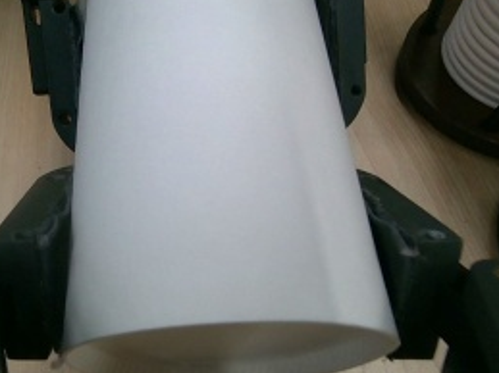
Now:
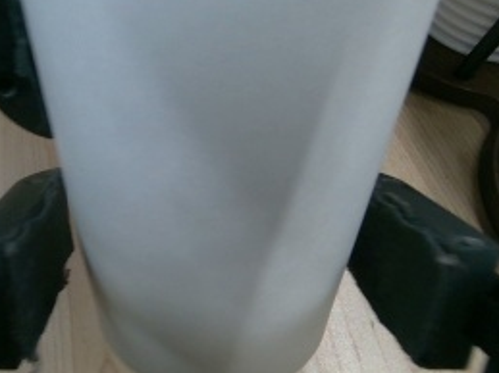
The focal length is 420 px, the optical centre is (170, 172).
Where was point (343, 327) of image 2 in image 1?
hidden
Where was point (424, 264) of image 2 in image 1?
on the gripper
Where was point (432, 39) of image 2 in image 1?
[462, 91]
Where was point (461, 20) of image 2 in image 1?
[489, 78]
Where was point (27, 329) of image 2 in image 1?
on the gripper
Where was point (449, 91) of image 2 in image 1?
[476, 141]
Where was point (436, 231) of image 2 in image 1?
on the gripper
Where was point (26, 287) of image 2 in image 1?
on the gripper
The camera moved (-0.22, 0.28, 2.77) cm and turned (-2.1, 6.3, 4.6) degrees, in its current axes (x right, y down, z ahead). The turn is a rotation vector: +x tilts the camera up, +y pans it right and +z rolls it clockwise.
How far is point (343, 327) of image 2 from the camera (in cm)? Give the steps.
Match in image 1: hidden, so can't triangulate
Depth by eye ≈ 14.7 cm
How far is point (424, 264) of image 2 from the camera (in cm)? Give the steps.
Match in image 1: it moves with the camera, so can't triangulate
Depth by eye ≈ 6.9 cm
